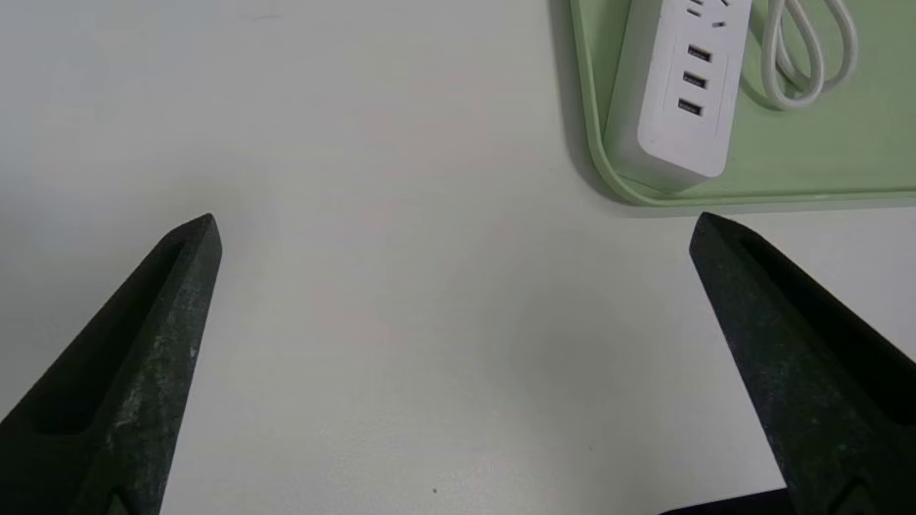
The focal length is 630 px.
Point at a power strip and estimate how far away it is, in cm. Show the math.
Pixel: (675, 89)
Edge pixels: (625, 36), (742, 59)
Size in pixels = √((742 - 625)² + (59 - 36)²) = 119 px
Actual size ≈ 5.6 cm
Distance from the camera = focal length × actual size / size in pixels = 630 × 5.6 / 119 = 29.6 cm
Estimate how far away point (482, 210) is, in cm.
29.5
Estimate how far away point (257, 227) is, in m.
0.269
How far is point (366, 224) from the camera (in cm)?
28.1
